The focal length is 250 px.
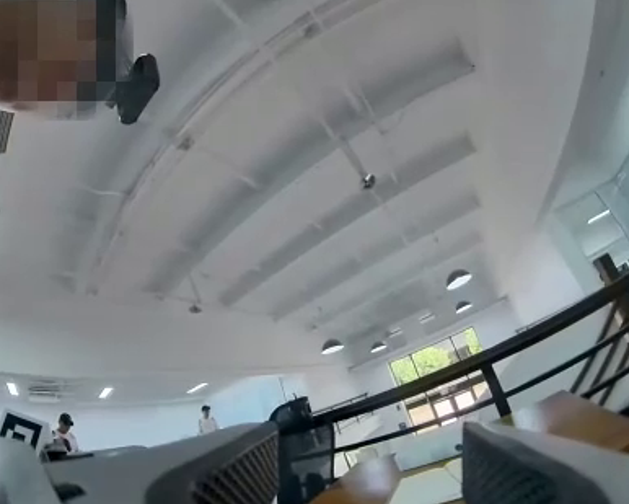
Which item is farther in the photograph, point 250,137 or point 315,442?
point 250,137

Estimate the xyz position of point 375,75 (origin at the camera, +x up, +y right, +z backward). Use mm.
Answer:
(1883, 555, -2353)

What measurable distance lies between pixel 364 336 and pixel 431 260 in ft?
9.287

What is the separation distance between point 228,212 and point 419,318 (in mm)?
5215

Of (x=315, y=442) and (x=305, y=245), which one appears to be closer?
(x=315, y=442)

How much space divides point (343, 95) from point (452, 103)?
4.760ft

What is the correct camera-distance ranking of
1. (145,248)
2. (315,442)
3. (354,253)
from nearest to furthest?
1. (315,442)
2. (145,248)
3. (354,253)

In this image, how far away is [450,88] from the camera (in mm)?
2371

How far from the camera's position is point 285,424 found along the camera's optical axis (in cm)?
115.5

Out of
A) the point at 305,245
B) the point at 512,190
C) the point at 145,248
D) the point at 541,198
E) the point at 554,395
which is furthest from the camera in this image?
the point at 305,245

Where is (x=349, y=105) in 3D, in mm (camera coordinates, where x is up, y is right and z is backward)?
(1645, 331, -2617)

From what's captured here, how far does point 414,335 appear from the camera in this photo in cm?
582.7

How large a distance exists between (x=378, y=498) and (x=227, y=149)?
310.0 centimetres

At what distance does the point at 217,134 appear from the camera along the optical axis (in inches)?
99.17

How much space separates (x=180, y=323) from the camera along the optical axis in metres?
4.609

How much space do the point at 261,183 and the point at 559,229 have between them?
13.899ft

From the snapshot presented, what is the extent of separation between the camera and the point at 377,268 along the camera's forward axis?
5.308 m

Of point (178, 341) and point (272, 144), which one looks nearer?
point (272, 144)

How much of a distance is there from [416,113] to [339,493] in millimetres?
3605

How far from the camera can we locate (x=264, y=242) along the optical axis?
4.125m

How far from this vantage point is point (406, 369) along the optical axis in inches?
215.21

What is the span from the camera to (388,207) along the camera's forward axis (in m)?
4.074

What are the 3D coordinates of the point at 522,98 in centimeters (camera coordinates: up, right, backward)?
(154.4, 179.0, -165.7)
